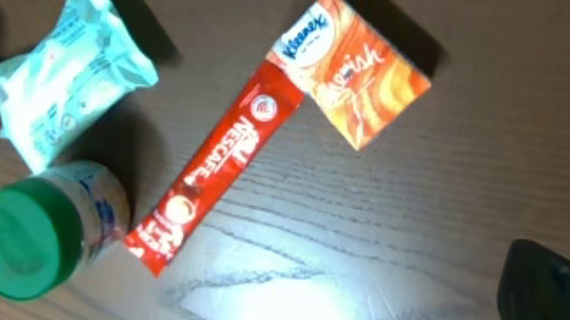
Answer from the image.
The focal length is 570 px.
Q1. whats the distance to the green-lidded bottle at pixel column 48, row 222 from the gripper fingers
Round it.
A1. 0.23 metres

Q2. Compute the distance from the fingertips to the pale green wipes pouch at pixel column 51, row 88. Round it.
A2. 0.29 metres

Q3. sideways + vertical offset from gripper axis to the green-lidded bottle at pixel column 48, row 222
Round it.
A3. 0.08 metres left; 0.12 metres down

